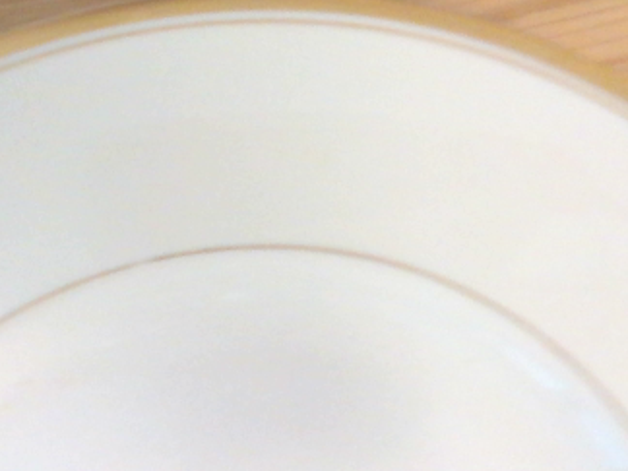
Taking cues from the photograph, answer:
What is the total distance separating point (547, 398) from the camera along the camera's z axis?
0.706 ft

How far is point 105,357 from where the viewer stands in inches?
8.13

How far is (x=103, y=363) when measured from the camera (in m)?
0.207

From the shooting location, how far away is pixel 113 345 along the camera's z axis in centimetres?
20.7

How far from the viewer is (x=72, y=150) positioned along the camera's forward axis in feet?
0.645

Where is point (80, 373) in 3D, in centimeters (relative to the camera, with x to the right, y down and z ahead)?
(-4.1, 2.4, 20.6)

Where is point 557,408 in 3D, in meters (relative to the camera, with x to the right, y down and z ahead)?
(0.044, 0.031, 0.215)

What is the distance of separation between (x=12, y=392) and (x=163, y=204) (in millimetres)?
43

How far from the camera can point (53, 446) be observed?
20.4cm

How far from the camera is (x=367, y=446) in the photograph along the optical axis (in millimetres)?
211

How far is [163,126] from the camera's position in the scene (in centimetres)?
19.8

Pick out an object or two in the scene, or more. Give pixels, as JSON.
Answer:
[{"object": "plate", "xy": [227, 156]}]

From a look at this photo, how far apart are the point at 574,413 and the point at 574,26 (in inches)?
2.92
